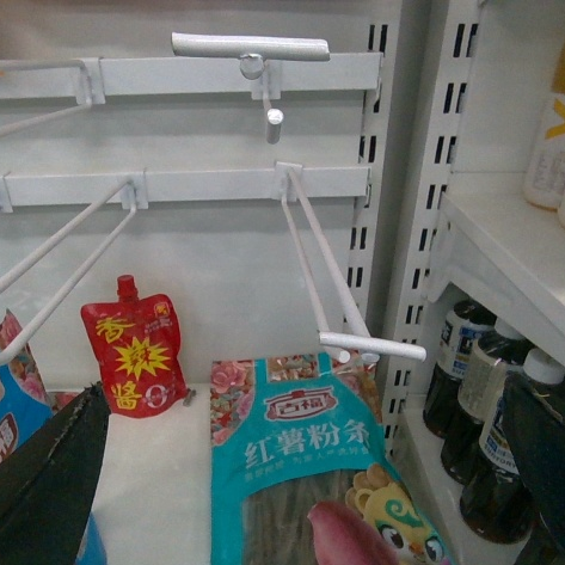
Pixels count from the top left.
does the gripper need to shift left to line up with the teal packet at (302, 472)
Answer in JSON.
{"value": false}

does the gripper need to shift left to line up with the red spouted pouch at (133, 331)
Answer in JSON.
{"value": true}

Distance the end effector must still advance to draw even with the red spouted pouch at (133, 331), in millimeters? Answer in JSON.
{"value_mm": 356}

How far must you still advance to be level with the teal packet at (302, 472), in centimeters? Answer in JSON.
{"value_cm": 21.8}

